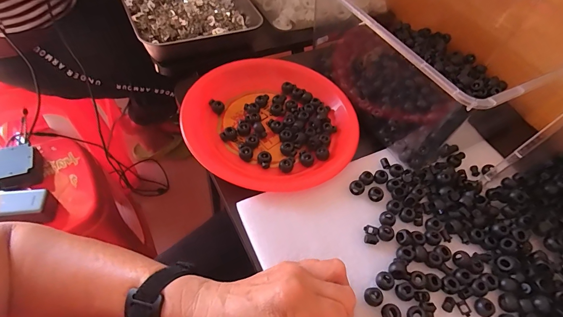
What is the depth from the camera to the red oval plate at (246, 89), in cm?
43.6
